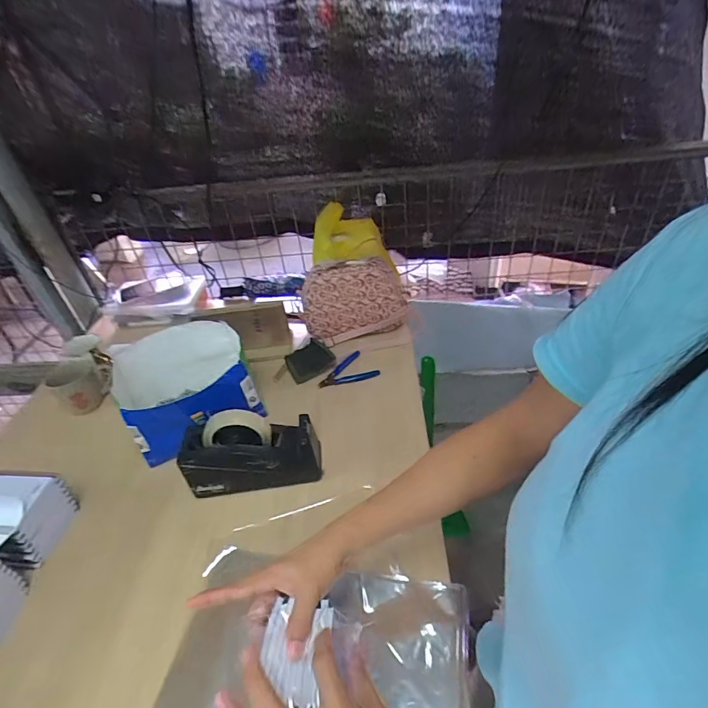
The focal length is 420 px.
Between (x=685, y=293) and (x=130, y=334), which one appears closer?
(x=685, y=293)

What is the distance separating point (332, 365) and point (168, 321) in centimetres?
53.8

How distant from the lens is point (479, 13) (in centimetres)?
90.0

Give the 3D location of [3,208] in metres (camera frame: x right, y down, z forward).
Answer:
(-0.861, -0.357, 1.030)

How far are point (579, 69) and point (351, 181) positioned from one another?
1.929 ft

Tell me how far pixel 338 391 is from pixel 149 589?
44.0 cm

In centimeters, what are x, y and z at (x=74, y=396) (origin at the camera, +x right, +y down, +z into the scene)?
(-56.3, 8.5, 84.5)

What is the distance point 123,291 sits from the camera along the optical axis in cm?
121.6

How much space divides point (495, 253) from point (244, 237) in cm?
72.0

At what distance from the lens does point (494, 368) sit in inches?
56.43

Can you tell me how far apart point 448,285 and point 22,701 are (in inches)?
46.91

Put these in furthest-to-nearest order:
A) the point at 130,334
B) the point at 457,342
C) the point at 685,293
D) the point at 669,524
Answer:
1. the point at 457,342
2. the point at 130,334
3. the point at 685,293
4. the point at 669,524

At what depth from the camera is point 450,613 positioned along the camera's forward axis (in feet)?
1.655

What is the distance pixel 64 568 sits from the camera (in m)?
0.630

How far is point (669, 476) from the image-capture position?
7.13 inches

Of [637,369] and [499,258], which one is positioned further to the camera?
[499,258]

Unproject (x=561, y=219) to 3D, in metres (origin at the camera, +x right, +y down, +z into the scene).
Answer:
(0.570, -0.370, 1.154)

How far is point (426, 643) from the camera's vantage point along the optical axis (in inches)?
19.12

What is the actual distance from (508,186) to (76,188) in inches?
42.23

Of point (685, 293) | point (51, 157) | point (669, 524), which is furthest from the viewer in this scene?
point (51, 157)

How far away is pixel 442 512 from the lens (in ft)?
1.423

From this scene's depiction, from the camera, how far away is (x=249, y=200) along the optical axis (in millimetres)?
1091

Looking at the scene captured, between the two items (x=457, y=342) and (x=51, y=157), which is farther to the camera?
(x=457, y=342)
